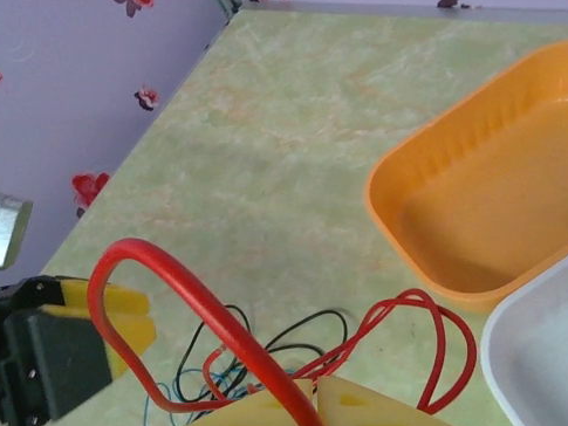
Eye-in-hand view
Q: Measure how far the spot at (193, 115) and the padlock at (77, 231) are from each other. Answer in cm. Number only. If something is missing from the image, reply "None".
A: None
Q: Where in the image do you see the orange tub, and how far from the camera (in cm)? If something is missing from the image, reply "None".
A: (515, 198), 39.6 cm
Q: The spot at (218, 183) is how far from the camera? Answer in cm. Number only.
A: 57.9
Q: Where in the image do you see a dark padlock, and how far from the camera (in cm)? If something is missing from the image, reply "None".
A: None
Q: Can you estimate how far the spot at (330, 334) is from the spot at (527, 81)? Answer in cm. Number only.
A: 29.2
